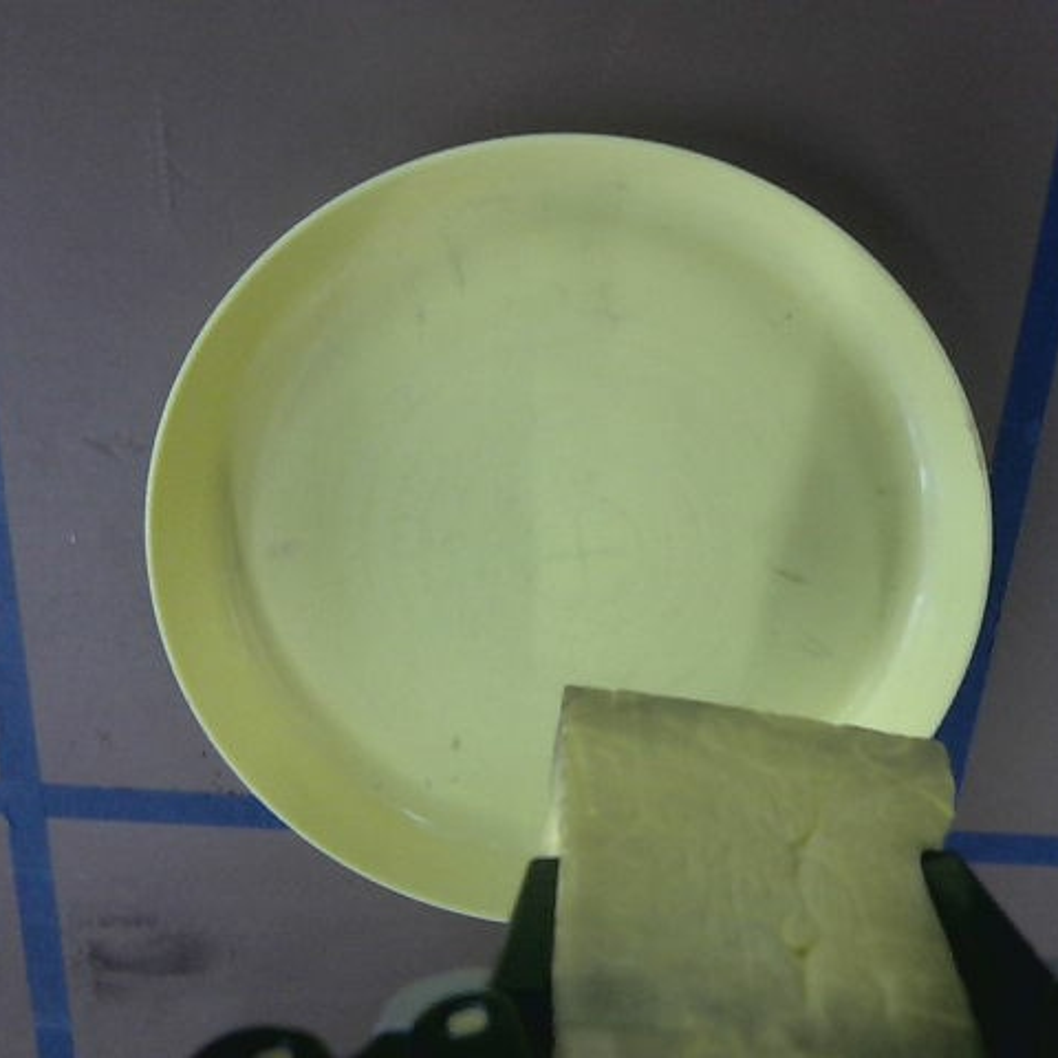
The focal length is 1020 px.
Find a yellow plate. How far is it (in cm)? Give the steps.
Location: (565, 408)
Endpoints: (172, 661), (932, 335)
Span in the image = √((932 − 172)² + (661 − 335)²) = 827 px
Actual span ≈ 18.0 cm
Distance from the camera = focal length × actual span ÷ span in the image = 1020 × 18.0 ÷ 827 = 22.2 cm
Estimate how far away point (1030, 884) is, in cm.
28.7
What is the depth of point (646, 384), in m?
0.230
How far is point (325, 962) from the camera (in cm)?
28.1
